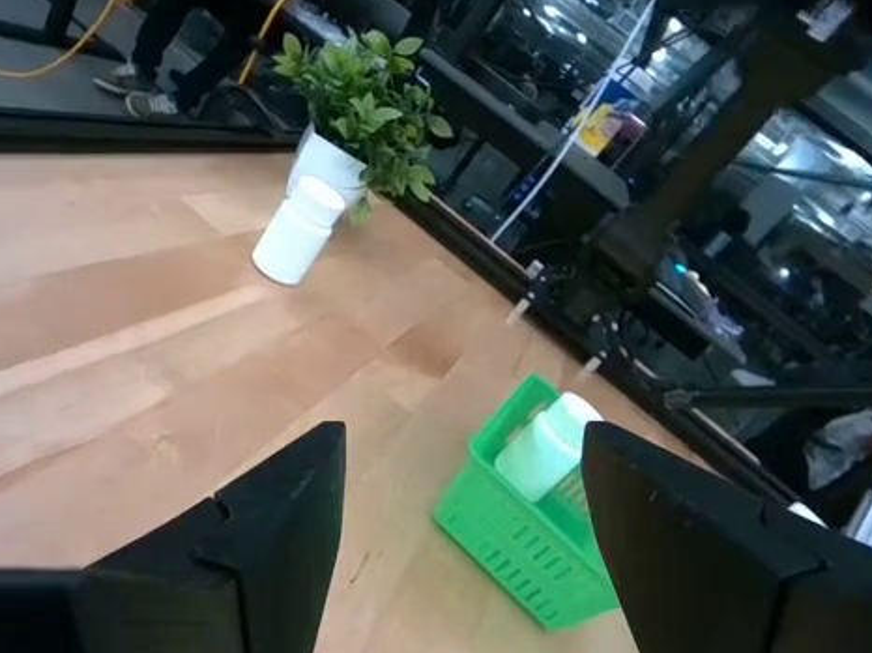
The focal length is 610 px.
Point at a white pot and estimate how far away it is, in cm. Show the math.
Position in the image: (324, 161)
Endpoints: (296, 159), (359, 177)
Size in the image = √((359 - 296)² + (177 - 159)²) = 66 px
Real size ≈ 6.1 cm
Distance from the camera = focal length × real size / size in the image = 610 × 6.1 / 66 = 56.4 cm
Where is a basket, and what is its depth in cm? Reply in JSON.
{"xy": [528, 539], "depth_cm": 30.9}
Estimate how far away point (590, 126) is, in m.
1.339
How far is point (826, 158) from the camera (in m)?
2.605
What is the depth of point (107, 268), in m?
0.346
